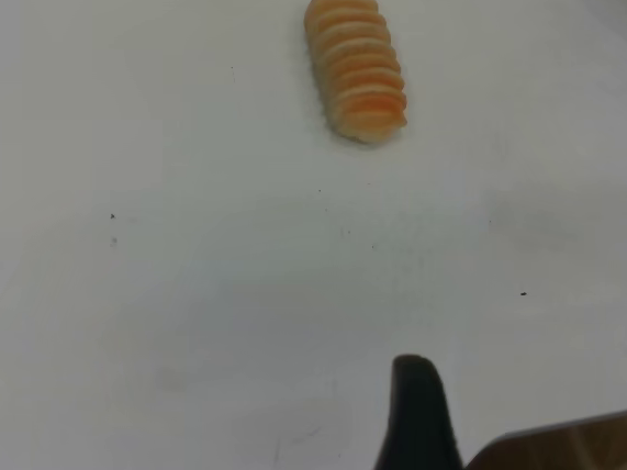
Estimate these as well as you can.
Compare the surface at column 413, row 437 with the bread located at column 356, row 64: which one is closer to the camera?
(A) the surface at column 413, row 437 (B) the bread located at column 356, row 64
A
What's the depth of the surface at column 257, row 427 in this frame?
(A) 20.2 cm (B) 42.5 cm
B
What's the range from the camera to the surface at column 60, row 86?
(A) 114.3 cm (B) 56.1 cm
B
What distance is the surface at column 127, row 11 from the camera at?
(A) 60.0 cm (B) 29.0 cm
A
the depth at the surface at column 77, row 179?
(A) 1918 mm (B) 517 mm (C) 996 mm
B
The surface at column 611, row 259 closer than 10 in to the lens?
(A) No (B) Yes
A
